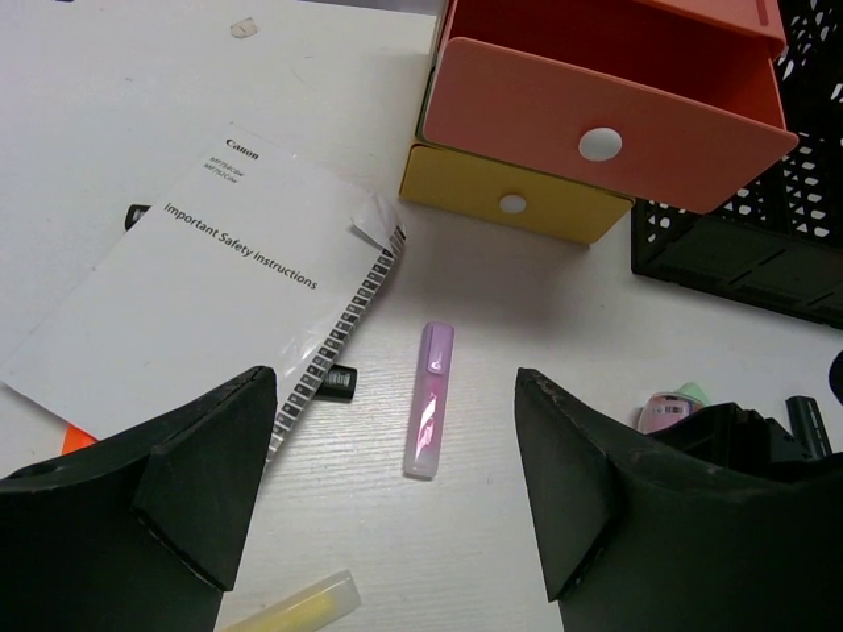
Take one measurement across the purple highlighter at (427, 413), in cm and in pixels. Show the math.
True size ≈ 11.6 cm
Endpoints: (419, 477), (439, 322)
Size in the image = √((439 − 419)² + (477 − 322)²) = 156 px
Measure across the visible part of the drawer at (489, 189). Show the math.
True size ≈ 18.6 cm
Endpoints: (407, 168), (615, 223)
Size in the image = √((615 − 407)² + (223 − 168)²) = 215 px
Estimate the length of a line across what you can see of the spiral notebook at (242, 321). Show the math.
True size ≈ 18.0 cm
Endpoints: (119, 244), (324, 373)
Size in the image = √((324 − 119)² + (373 − 244)²) = 242 px
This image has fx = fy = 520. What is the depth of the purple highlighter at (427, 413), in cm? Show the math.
Depth = focal length × true size / size in the image = 520 × 11.6 / 156 = 38.7 cm
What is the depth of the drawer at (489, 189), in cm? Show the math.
Depth = focal length × true size / size in the image = 520 × 18.6 / 215 = 45.0 cm
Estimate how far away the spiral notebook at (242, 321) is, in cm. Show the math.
Depth = focal length × true size / size in the image = 520 × 18.0 / 242 = 38.7 cm
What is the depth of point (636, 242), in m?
0.481
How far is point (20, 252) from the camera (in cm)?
37.9
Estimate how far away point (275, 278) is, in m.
0.380
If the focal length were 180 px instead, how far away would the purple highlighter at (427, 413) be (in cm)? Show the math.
Depth = focal length × true size / size in the image = 180 × 11.6 / 156 = 13.4 cm
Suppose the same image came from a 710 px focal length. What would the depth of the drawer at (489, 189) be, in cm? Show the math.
Depth = focal length × true size / size in the image = 710 × 18.6 / 215 = 61.4 cm
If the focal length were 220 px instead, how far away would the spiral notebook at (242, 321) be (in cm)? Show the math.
Depth = focal length × true size / size in the image = 220 × 18.0 / 242 = 16.4 cm
